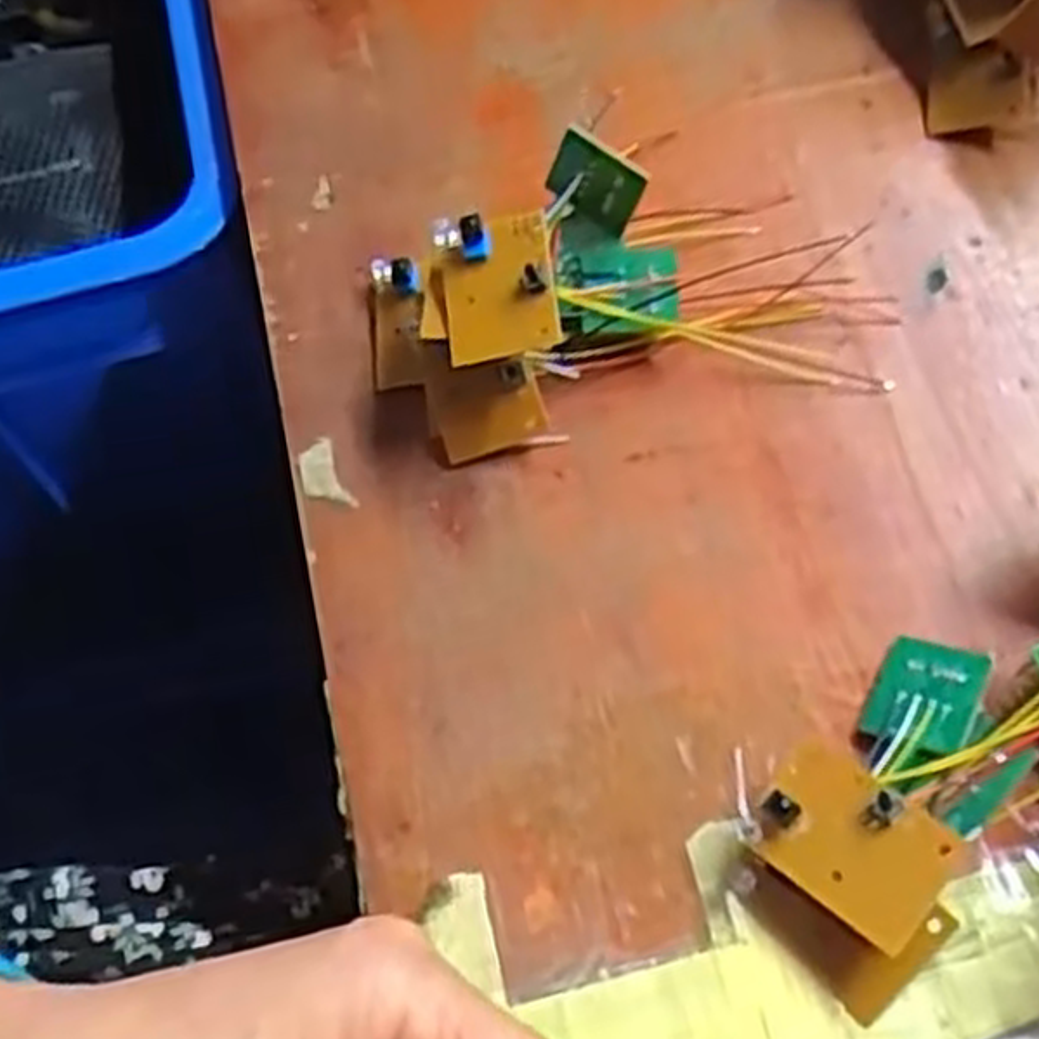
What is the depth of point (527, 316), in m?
0.344
